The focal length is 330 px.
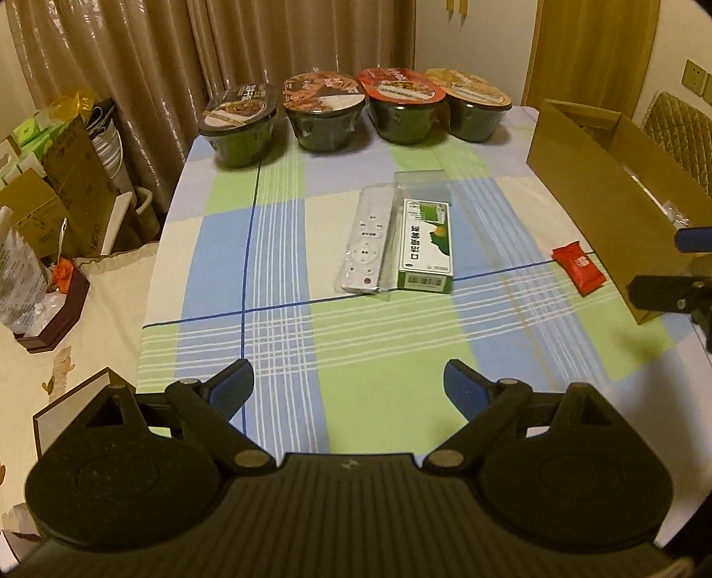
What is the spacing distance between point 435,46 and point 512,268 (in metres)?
1.06

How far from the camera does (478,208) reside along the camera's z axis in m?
0.41

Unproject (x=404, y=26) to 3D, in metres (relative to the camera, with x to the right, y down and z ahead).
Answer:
(0.217, -1.093, 1.080)

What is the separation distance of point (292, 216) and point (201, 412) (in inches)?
14.16

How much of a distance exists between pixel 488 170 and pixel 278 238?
33.6 cm

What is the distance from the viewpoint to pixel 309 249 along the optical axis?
1.239 feet

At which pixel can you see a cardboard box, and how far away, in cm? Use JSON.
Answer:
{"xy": [588, 200], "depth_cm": 35.7}

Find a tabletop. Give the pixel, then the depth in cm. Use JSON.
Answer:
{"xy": [285, 337], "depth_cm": 31.0}

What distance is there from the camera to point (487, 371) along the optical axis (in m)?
0.28

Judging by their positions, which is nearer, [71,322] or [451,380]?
[451,380]

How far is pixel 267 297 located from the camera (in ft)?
1.11

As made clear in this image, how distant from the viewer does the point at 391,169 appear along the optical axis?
0.47 metres

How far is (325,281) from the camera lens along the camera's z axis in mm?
350

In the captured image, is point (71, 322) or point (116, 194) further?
point (116, 194)

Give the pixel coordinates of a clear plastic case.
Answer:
(423, 187)

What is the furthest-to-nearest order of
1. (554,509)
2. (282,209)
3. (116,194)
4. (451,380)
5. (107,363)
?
(116,194) > (107,363) > (282,209) > (451,380) > (554,509)

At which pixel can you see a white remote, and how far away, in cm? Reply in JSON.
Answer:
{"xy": [367, 242], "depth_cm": 35.7}

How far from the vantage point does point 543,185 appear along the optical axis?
45.1cm

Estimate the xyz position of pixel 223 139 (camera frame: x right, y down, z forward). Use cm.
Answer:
(-18.6, -20.9, 42.0)

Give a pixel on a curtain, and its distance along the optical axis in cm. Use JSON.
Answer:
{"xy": [267, 40], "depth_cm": 103.6}

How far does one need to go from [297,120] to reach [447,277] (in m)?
0.32

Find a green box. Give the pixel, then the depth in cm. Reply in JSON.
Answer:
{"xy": [426, 246], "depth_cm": 33.6}

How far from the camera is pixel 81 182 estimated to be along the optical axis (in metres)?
0.76
